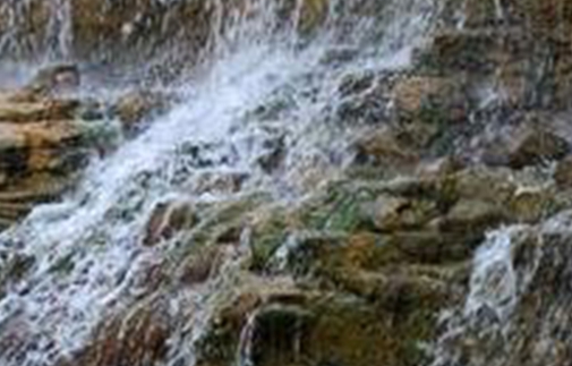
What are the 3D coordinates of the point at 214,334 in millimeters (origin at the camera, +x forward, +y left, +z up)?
(7343, 316, -673)

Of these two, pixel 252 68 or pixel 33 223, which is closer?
pixel 33 223

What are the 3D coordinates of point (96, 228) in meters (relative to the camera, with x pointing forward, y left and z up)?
(9.01, 1.03, -0.25)

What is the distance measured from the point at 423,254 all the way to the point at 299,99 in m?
2.84

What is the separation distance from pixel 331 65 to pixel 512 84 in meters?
1.61

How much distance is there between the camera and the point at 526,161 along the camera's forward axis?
857cm

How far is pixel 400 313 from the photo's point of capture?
23.8ft

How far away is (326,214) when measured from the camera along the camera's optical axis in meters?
8.03

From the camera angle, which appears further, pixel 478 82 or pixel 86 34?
pixel 86 34

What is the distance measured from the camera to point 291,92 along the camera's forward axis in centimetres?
1044

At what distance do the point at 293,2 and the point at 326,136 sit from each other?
2.45 metres

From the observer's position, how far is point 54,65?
12.6m

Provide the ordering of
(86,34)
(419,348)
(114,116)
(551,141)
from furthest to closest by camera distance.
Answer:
(86,34) > (114,116) > (551,141) > (419,348)

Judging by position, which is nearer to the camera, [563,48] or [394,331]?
[394,331]

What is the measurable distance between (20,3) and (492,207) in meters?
6.55

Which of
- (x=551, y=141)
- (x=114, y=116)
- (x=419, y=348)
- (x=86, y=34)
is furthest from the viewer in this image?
(x=86, y=34)

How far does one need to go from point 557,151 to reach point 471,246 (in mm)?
1293

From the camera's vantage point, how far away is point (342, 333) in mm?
7193

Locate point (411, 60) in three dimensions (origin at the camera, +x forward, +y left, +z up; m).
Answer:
(10.09, -0.77, 0.75)

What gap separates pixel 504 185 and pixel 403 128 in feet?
4.34

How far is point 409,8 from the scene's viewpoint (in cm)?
1101

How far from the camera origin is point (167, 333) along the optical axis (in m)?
7.54

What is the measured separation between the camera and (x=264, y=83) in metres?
11.0
